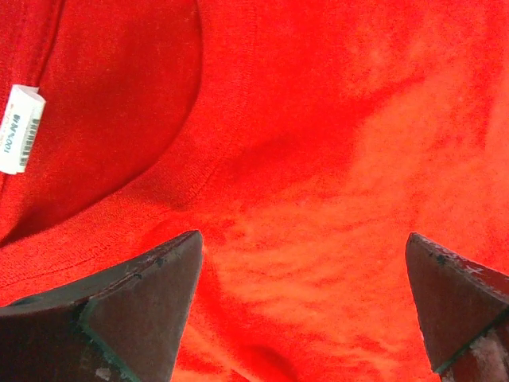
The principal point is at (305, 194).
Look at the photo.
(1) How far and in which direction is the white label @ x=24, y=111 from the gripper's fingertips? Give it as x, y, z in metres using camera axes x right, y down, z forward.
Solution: (-0.089, -0.046, -0.039)
